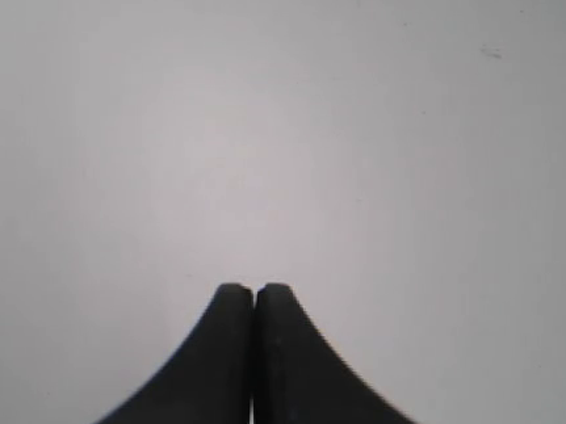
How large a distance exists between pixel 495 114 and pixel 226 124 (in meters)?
0.115

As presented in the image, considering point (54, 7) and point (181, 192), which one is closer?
point (181, 192)

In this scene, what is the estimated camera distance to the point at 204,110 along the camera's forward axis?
0.860 feet

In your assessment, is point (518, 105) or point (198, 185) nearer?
point (198, 185)

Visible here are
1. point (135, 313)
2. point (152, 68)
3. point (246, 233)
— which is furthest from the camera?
point (152, 68)

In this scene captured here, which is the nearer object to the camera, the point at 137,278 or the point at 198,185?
the point at 137,278

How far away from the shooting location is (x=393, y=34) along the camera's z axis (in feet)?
0.982

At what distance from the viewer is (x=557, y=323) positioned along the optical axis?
23.3cm

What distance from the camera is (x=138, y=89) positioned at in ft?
0.864

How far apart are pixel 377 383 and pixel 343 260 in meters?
0.044

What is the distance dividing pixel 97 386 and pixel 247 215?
0.079 meters

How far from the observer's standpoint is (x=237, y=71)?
276mm

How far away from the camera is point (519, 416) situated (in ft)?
0.702

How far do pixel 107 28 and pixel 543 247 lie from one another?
7.86 inches

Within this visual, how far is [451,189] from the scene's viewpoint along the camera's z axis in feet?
0.843

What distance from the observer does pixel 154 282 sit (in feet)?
0.725

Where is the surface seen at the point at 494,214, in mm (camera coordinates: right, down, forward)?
(80, 1, 254)

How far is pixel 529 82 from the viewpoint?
0.962ft

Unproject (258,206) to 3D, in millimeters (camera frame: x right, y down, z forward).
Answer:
(-9, -2, 242)

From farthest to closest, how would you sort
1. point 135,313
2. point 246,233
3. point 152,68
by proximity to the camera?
point 152,68, point 246,233, point 135,313

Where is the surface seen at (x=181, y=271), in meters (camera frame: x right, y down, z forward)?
(-0.035, 0.021, 0.224)

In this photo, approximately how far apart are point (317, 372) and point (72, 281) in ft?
0.497

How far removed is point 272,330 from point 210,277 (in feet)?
0.423
